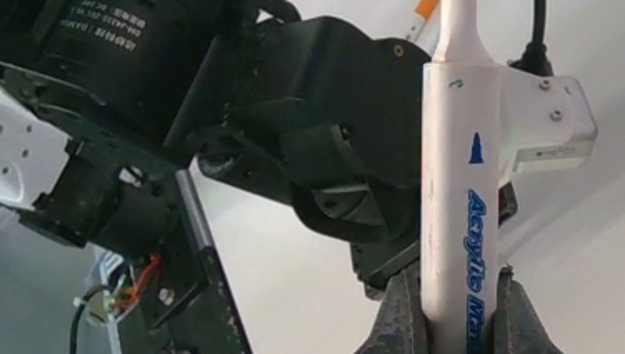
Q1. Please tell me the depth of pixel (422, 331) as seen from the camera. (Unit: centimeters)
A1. 11.1 cm

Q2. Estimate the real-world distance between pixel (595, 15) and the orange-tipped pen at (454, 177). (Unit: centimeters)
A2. 44.0 cm

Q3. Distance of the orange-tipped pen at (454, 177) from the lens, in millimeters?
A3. 112 mm

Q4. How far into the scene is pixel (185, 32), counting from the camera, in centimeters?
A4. 29.6 cm

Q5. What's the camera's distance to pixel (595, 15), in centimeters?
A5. 49.5 cm

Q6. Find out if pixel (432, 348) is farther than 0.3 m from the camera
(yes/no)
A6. no

